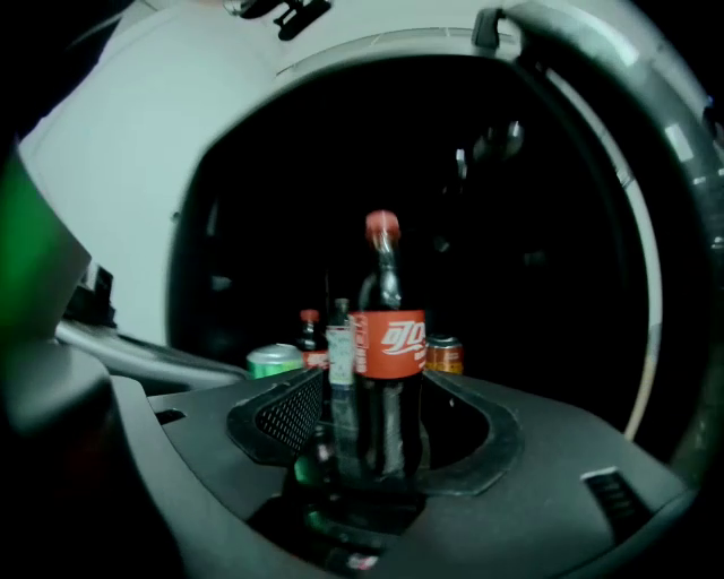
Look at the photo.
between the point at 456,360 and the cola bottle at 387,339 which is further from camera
The point at 456,360

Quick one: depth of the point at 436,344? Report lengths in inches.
7.5 in

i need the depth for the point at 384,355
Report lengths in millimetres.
81 mm

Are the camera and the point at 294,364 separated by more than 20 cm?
Nope

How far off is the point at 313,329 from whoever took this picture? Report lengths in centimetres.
23.2 cm

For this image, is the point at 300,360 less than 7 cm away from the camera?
Nope

